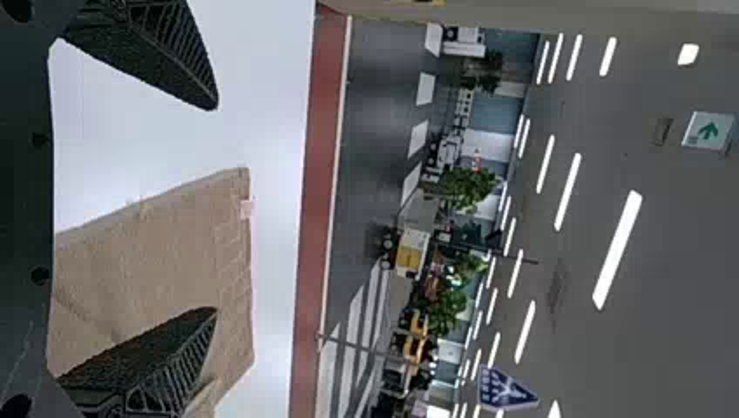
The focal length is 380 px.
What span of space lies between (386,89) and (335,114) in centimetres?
159.6

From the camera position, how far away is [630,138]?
410.9 cm

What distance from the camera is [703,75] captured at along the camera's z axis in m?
2.939

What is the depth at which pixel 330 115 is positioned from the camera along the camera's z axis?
289.2cm

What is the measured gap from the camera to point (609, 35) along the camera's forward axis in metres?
2.250

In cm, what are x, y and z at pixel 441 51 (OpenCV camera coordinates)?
(158.1, -342.7, 825.2)

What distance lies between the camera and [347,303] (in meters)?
4.580

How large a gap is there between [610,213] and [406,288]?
5.937 metres

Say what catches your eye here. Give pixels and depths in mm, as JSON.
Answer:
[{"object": "green arrow sign", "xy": [708, 131], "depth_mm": 2433}]

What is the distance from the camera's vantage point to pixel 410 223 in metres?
6.707

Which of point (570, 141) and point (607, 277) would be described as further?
point (570, 141)

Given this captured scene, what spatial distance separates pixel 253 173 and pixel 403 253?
17.928 feet

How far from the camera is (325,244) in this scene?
3.357m

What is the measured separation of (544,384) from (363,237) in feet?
11.005

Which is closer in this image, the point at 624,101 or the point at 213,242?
the point at 213,242

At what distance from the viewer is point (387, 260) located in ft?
20.158

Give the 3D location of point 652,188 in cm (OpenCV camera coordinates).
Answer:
(255.4, -16.6, 337.2)

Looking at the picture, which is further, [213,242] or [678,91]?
[678,91]
